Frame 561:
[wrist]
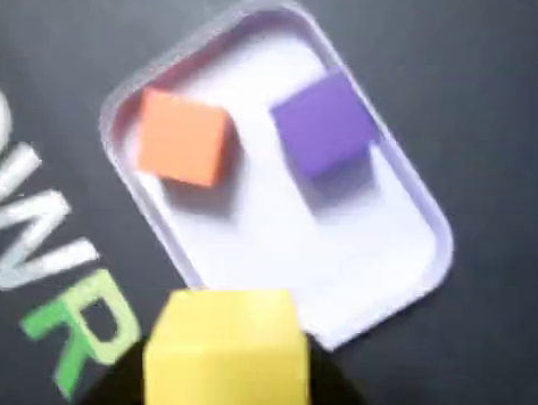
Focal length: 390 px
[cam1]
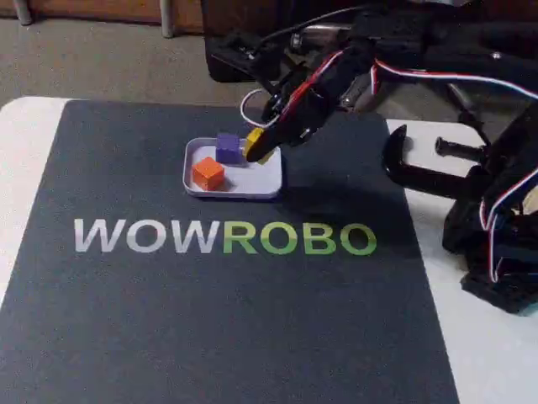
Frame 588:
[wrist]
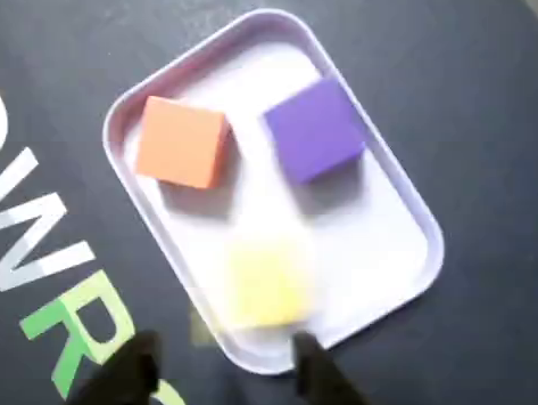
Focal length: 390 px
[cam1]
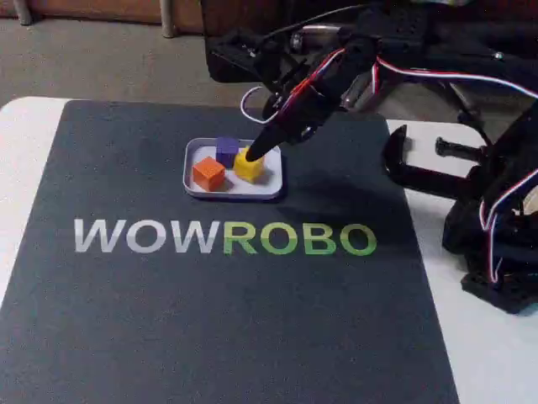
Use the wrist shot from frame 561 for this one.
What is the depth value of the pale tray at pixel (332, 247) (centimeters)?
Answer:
13.8
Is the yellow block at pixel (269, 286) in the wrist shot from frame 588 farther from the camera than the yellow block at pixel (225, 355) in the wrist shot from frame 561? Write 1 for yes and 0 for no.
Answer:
1
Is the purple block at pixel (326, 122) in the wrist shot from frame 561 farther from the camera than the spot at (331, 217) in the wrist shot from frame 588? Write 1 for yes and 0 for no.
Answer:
0
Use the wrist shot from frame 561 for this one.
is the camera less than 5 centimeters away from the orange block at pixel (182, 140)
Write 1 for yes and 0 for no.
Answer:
0
